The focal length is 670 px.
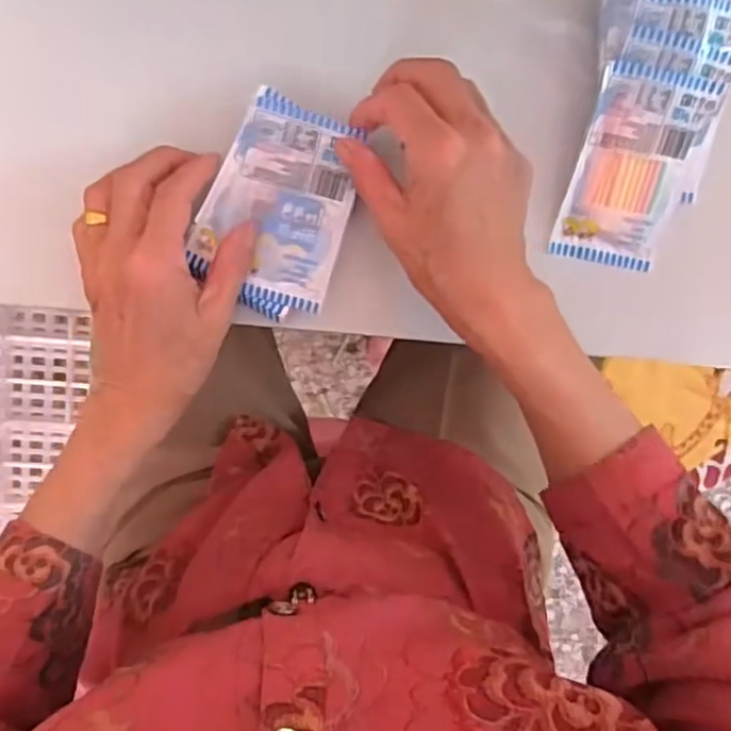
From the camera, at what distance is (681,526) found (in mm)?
342

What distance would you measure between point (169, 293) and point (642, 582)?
28.1 cm

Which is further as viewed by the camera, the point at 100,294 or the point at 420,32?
the point at 420,32

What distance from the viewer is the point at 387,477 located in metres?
0.491

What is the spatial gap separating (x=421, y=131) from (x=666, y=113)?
15.9 centimetres

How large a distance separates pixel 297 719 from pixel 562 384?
20.5 cm

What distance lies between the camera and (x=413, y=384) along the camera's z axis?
1.924 feet

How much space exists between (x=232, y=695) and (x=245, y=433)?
272 mm

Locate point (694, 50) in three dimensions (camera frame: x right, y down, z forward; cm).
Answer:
(17.6, -16.7, 40.4)

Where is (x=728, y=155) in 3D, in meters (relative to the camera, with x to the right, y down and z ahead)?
(0.212, -0.120, 0.435)

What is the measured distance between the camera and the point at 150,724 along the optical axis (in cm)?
24.5

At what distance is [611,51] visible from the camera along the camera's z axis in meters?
0.407

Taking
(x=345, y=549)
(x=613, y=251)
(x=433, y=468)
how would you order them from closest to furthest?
(x=345, y=549), (x=613, y=251), (x=433, y=468)

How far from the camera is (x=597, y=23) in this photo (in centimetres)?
40.9

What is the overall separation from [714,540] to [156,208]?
1.073ft

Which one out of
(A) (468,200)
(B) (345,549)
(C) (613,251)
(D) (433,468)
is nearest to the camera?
(A) (468,200)

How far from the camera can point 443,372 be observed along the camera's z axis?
1.852 ft

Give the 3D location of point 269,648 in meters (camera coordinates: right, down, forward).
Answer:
(-0.043, 0.126, 0.283)

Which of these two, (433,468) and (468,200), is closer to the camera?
(468,200)

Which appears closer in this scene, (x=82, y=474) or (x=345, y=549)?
(x=82, y=474)

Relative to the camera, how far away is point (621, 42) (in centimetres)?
40.5

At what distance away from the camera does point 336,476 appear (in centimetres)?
48.4

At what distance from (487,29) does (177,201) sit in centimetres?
20.6
